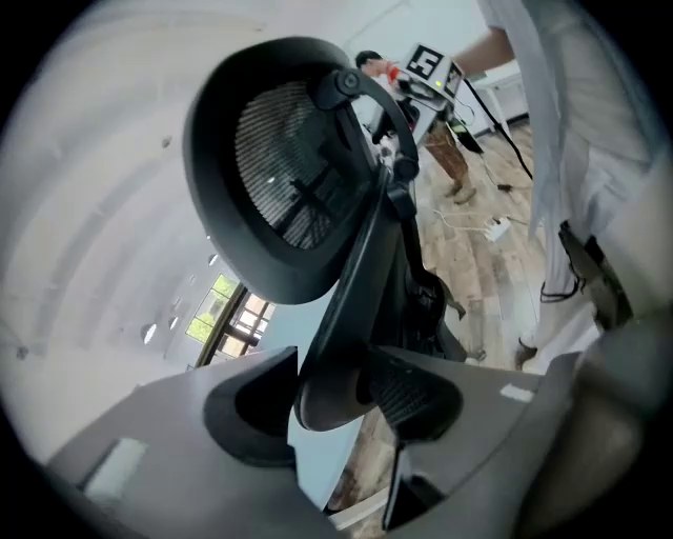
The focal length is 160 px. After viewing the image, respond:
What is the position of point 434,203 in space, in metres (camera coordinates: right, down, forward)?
(1.111, -0.740, 1.564)

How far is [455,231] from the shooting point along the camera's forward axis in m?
1.181

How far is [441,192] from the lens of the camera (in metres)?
1.572

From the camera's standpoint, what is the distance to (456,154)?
3.131 feet

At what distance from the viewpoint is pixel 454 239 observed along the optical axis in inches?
45.18

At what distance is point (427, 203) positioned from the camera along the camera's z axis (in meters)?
1.650

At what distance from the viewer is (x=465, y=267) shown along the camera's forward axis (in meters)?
0.962

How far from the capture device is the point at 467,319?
77.7 cm

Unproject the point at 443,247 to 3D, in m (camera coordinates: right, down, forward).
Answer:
(0.903, -0.177, 1.197)

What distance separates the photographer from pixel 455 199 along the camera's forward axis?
132.6 cm

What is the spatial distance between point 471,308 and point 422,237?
86.7 cm

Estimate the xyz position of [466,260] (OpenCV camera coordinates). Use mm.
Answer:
(955, -60, 981)

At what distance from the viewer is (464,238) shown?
1.081m
